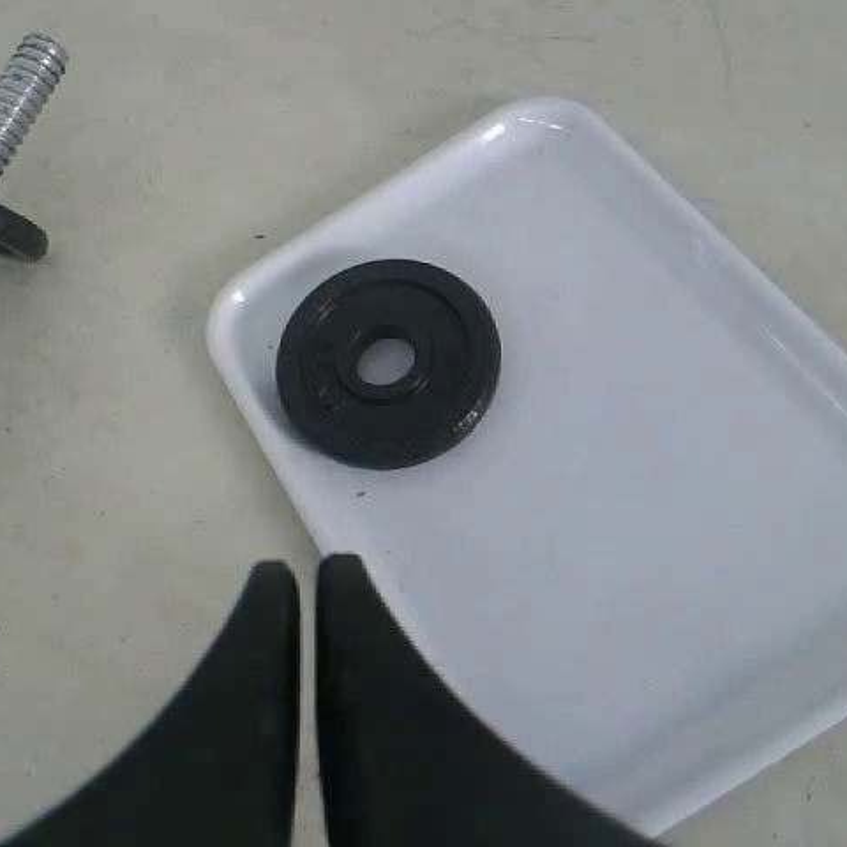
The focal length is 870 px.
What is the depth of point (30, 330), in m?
0.425
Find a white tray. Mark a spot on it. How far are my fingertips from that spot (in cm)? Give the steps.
Where the fingertips would meet: at (298, 617), depth ≈ 12.0 cm
White tray: at (629, 569), depth ≈ 30.9 cm
Forward = object depth - fingertip depth = 30.9 - 12.0 = 18.9 cm
Right of the fingertips ≈ 11.6 cm
Down from the fingertips ≈ 3.2 cm
Straight-line distance = sqrt(forward^2 + right^2 + down^2) = sqrt(18.9^2 + 11.6^2 + 3.2^2) = 22.4 cm
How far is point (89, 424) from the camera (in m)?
0.394
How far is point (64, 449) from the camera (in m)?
0.392
